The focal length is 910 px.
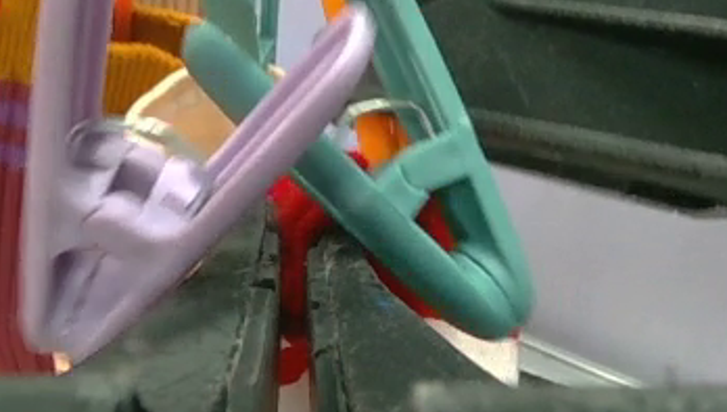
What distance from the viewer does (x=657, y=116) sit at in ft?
0.49

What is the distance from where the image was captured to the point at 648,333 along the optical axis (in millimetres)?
700

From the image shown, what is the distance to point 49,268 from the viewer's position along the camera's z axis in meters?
0.11

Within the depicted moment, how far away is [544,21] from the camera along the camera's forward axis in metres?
0.15

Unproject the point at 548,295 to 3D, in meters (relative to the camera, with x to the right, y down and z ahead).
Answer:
(0.144, 0.069, 0.731)

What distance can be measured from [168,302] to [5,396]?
0.223ft

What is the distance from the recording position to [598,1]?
0.15 meters

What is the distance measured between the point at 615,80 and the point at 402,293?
56 millimetres

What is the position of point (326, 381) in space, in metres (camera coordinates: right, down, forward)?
(-0.003, 0.015, 0.080)

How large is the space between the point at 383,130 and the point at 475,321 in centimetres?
2.9

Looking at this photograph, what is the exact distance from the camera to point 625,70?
151 mm

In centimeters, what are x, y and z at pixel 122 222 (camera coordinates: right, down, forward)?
(-2.8, 0.2, 10.5)

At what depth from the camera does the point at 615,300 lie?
0.70m

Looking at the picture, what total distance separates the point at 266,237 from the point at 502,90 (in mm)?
54

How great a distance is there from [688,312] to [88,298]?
0.63 m

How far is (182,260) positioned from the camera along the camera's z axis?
0.345 feet

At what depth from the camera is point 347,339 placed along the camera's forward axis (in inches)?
3.54
